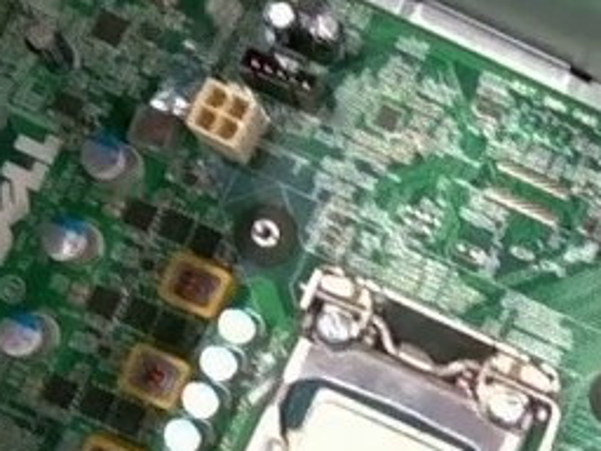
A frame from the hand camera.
From where the picture was taken, the motherboard @ (482, 149) is about 181 mm away.
Relative to the camera, pixel (343, 196) sits at a depth of 182 mm.
From the look of it, pixel (491, 301) is 176 mm from the camera.
